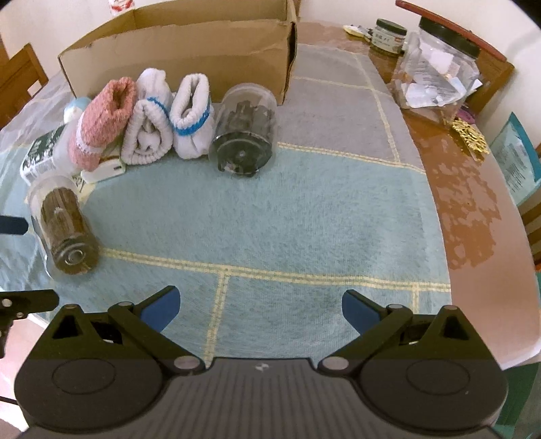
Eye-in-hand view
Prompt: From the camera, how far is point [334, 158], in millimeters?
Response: 222 millimeters

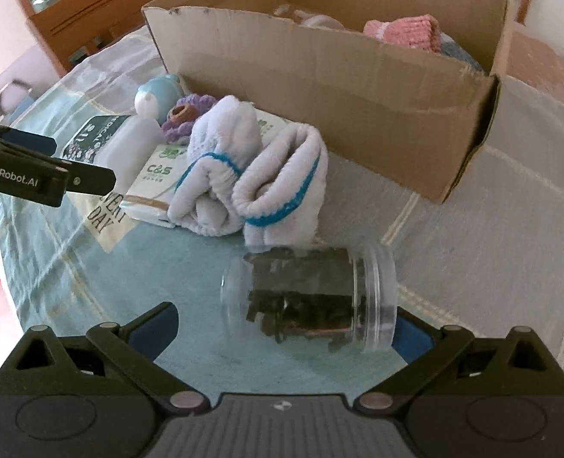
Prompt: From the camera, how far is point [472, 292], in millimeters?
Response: 164 millimeters

